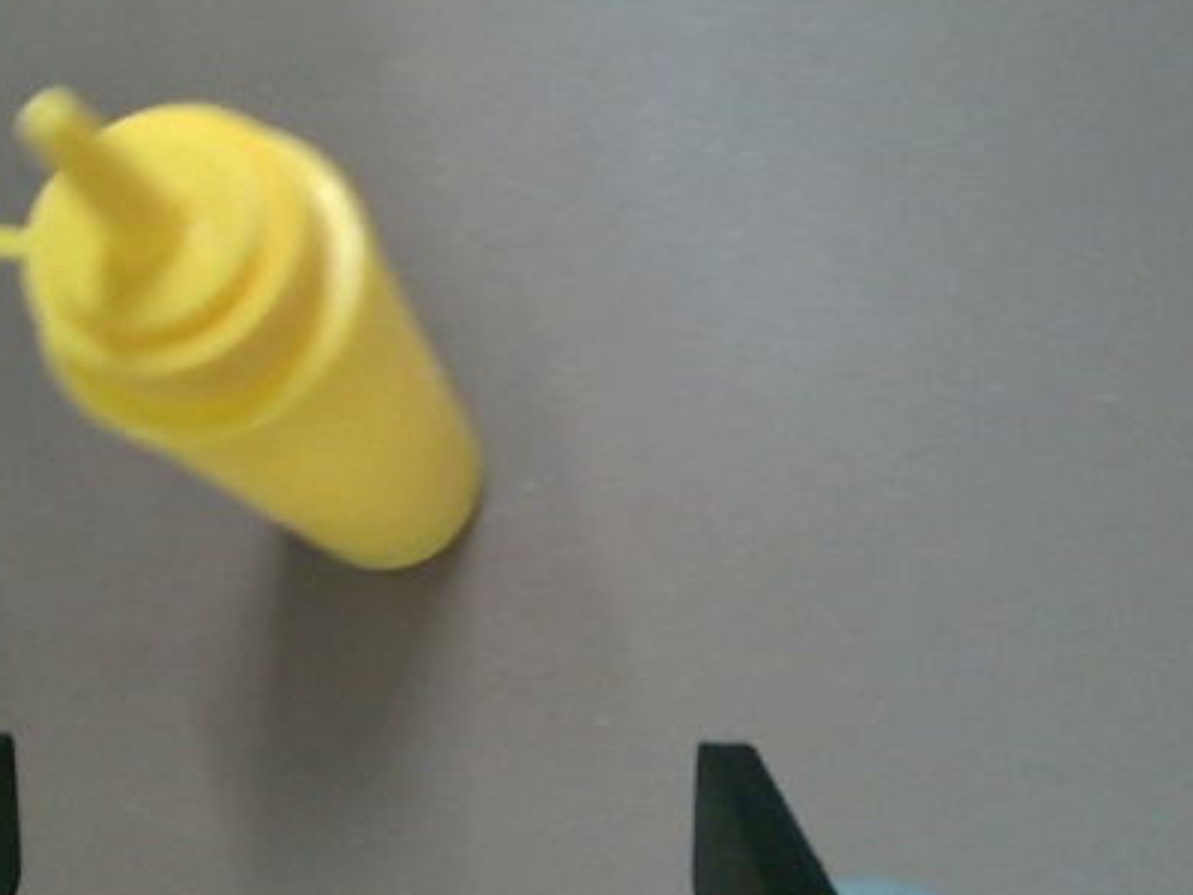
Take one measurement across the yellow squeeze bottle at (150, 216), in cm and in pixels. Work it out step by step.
Real span ≈ 4.3 cm
Edges: (70, 399), (200, 104)
Span in pixels = √((200 − 70)² + (399 − 104)²) = 322 px
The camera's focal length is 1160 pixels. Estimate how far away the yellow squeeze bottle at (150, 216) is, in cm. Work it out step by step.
Depth = focal length × real span / span in pixels = 1160 × 4.3 / 322 = 15.5 cm
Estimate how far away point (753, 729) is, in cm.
25.4
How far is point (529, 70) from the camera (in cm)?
31.6
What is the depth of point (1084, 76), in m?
0.288
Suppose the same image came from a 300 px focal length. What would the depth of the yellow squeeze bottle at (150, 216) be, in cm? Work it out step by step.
Depth = focal length × real span / span in pixels = 300 × 4.3 / 322 = 4.0 cm
